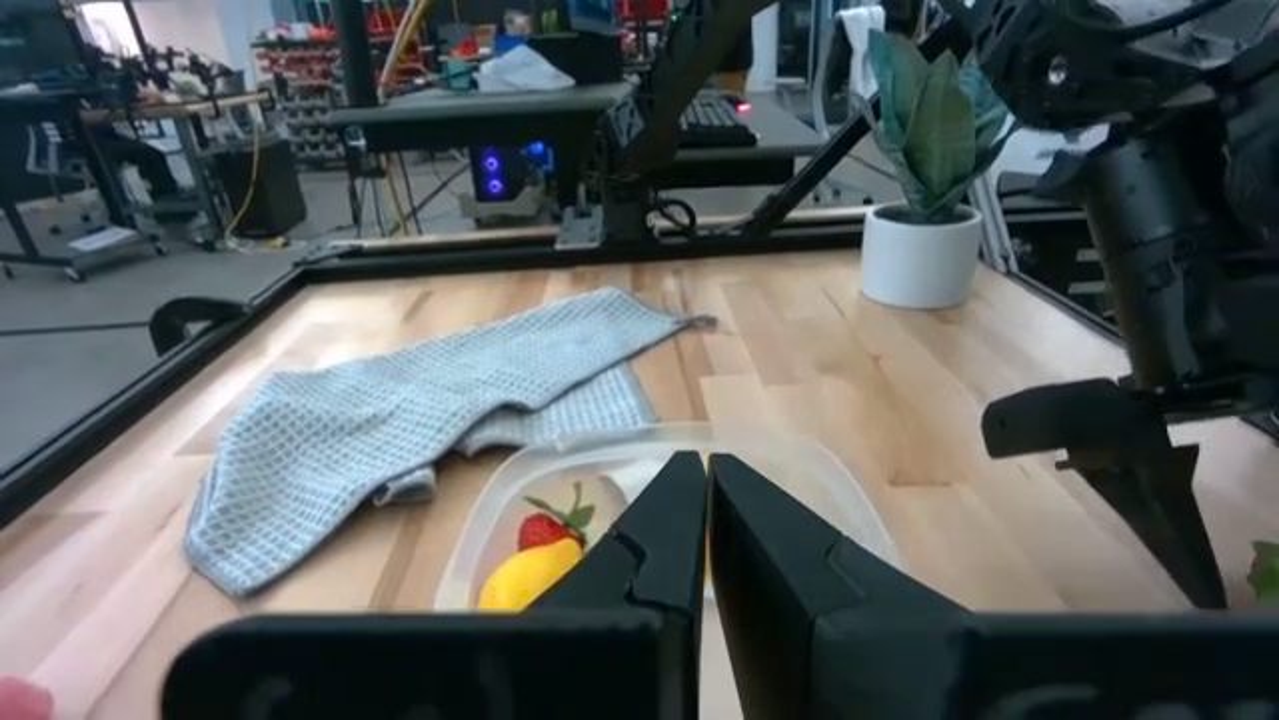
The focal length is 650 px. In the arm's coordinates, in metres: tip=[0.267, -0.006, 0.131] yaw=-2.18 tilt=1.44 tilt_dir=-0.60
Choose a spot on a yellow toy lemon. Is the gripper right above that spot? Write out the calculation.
Yellow toy lemon: pixel (530, 571)
Spot straight below the gripper: below the image
Offset right in the image ≈ -0.060 m
Offset up in the image ≈ 0.093 m
Image right, in the arm's axes = (cos(yaw), sin(yaw)) = (cos(-2.18), sin(-2.18)) = (-0.572, -0.820)
Image up, in the arm's axes = (-sin(yaw), cos(yaw)) = (0.820, -0.572)
Move = offset right * image right + offset up * image up = -0.060 * (-0.572, -0.820) + 0.093 * (0.820, -0.572) = (0.111, -0.004) m
New position = tip + move = (0.267, -0.006) + (0.111, -0.004) = (0.378, -0.010) m
Length of the move = sqrt(0.111^2 + (-0.004)^2) = 0.111 m
Lined up (within 0.02 m)? 0.111 >= 0.02, so no
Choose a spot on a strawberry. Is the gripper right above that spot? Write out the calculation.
Strawberry: pixel (548, 527)
Spot straight below the gripper: below the image
Offset right in the image ≈ -0.061 m
Offset up in the image ≈ 0.132 m
Image right, in the arm's axes = (cos(yaw), sin(yaw)) = (cos(-2.18), sin(-2.18)) = (-0.572, -0.820)
Image up, in the arm's axes = (-sin(yaw), cos(yaw)) = (0.820, -0.572)
Move = offset right * image right + offset up * image up = -0.061 * (-0.572, -0.820) + 0.132 * (0.820, -0.572) = (0.143, -0.025) m
New position = tip + move = (0.267, -0.006) + (0.143, -0.025) = (0.410, -0.031) m
Length of the move = sqrt(0.143^2 + (-0.025)^2) = 0.145 m
Lined up (within 0.02 m)? 0.145 >= 0.02, so no
